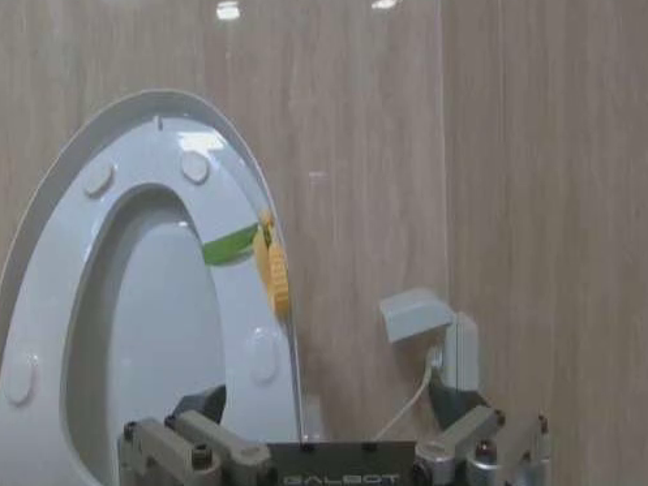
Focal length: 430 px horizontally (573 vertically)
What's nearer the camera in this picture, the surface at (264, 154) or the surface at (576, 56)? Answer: surface at (576, 56)
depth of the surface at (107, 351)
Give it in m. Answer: 0.564
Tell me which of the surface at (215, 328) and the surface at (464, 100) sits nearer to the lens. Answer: surface at (215, 328)
